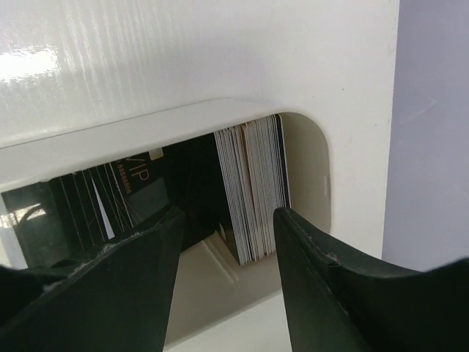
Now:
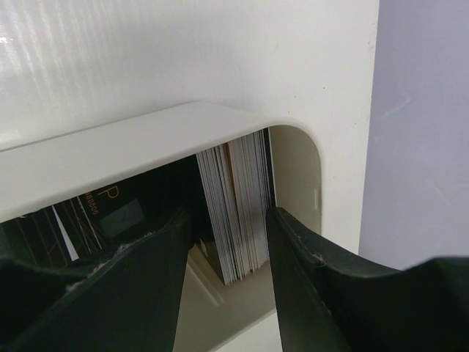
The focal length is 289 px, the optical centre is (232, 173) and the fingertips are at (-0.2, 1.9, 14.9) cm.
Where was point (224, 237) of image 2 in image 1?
[240, 219]
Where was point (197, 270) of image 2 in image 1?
[214, 251]
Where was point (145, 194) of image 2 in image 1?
[170, 175]
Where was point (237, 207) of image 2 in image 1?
[251, 190]
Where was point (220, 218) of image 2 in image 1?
[236, 200]
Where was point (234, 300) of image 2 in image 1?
[248, 278]
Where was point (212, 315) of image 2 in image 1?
[227, 290]
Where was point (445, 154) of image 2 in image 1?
out of view
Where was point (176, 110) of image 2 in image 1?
[202, 105]
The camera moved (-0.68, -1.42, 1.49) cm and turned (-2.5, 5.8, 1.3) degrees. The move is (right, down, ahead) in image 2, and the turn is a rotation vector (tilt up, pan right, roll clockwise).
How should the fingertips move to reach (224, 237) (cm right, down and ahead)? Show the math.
Same point in image 1: (240, 219)
Lens distortion: small
Corrected for the turn = (240, 219) rotated by (2.5, -5.8, -1.3) degrees = (212, 206)
Parallax in y = 206 - 237 = -31 px
Pixels from centre = 206 - 173 = 33 px
Depth = (focal length * move down - pixels from centre * move ahead) / parallax = (289 * (-1.42) - 33 * 1.49) / (-31) = (-410.38 - 49.17) / (-31) = -459.55 / (-31) = 14.8 cm
Right of the camera = (x - centre x) * depth / focal length = (224 - 232) * 14.8 / 289 = -0.4 cm
Down from the camera = (y - centre y) * depth / focal length = (237 - 173) * 14.8 / 289 = 3.3 cm
Offset = (right, down, depth) - fingertips = (-0.4, 3.3, 14.8) - (-0.2, 1.9, 14.9) = (-0.2, 1.4, -0.1) cm
Would the fingertips close on that exact spot? yes
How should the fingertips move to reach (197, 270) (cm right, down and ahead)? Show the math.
Same point in image 1: (214, 251)
Lens distortion: small
Corrected for the turn = (214, 251) rotated by (2.5, -5.8, -1.3) degrees = (186, 239)
Parallax in y = 239 - 270 = -31 px
Pixels from centre = 239 - 173 = 66 px
Depth = (focal length * move down - pixels from centre * move ahead) / parallax = (289 * (-1.42) - 66 * 1.49) / (-31) = (-410.38 - 98.34) / (-31) = -508.72 / (-31) = 16.4 cm
Right of the camera = (x - centre x) * depth / focal length = (197 - 232) * 16.4 / 289 = -2.0 cm
Down from the camera = (y - centre y) * depth / focal length = (270 - 173) * 16.4 / 289 = 5.5 cm
Offset = (right, down, depth) - fingertips = (-2.0, 5.5, 16.4) - (-0.2, 1.9, 14.9) = (-1.8, 3.6, 1.5) cm
Would the fingertips close on that exact spot? no
